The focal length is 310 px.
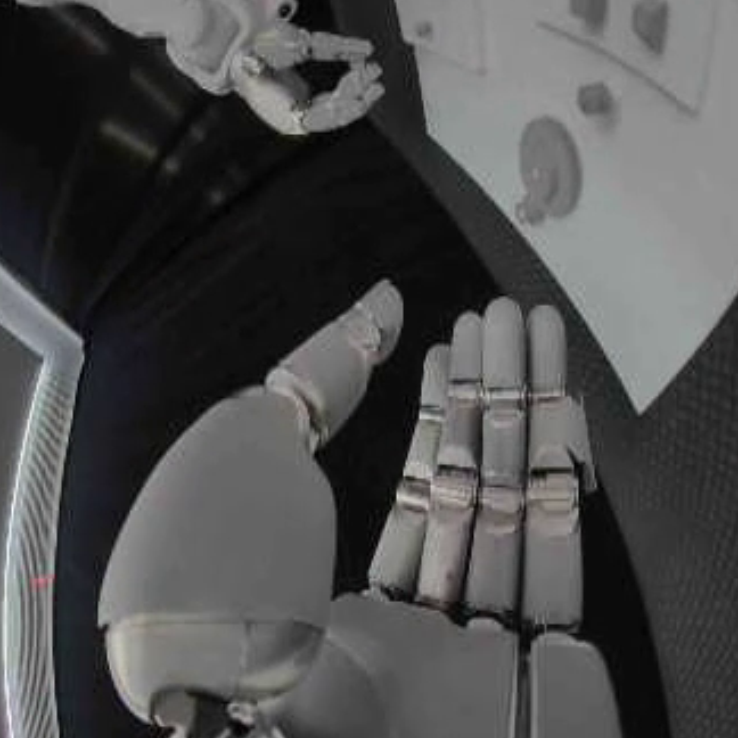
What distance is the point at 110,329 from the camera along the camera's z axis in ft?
4.871

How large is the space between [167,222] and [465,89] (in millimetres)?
1600

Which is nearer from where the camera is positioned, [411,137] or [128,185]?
[411,137]

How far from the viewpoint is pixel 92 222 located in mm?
1140

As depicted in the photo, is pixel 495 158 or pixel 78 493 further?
pixel 78 493

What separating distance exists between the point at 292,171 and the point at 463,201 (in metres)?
1.353

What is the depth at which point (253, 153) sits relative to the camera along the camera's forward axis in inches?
50.28

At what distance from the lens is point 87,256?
4.079 ft

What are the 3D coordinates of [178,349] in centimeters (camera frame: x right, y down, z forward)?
(-79.9, -8.5, 118.1)

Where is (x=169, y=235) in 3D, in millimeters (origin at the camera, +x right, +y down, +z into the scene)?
(-1024, -589, 1399)

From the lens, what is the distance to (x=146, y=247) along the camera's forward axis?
1383 mm

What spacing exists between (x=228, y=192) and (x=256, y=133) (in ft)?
0.938

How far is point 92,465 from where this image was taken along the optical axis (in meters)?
1.119

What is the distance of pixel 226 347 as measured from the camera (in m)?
1.062

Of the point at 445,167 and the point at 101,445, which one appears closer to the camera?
the point at 445,167

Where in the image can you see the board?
(714, 240)

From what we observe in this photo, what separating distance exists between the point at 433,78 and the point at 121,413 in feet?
5.095

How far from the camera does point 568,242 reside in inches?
8.07
